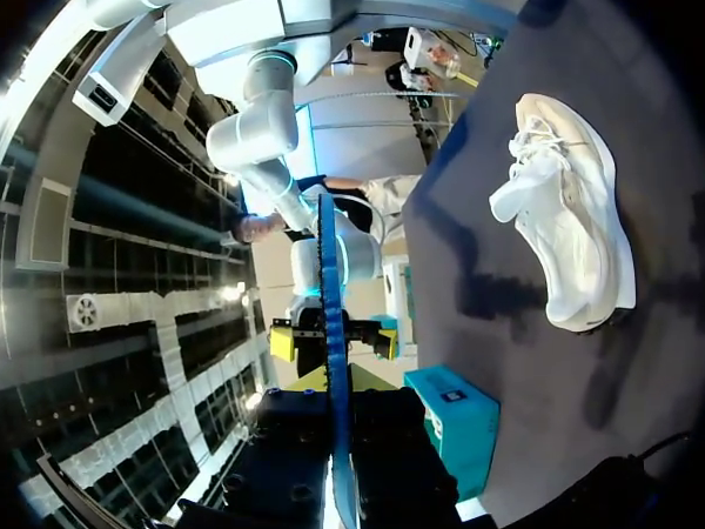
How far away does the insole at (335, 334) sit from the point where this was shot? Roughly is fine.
0.1 meters
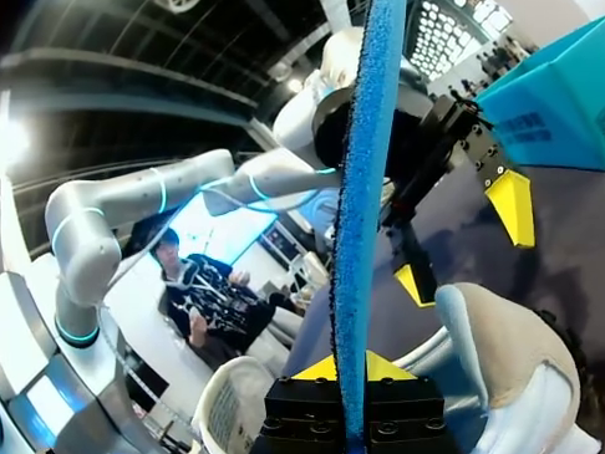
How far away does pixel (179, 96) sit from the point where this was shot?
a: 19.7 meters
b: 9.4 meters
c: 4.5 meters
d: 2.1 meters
c
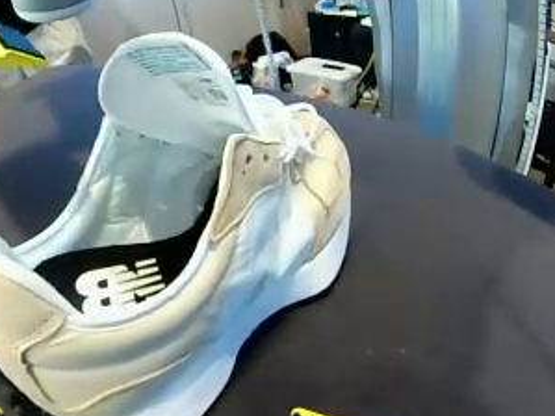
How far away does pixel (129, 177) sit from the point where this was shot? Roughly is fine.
0.2 meters
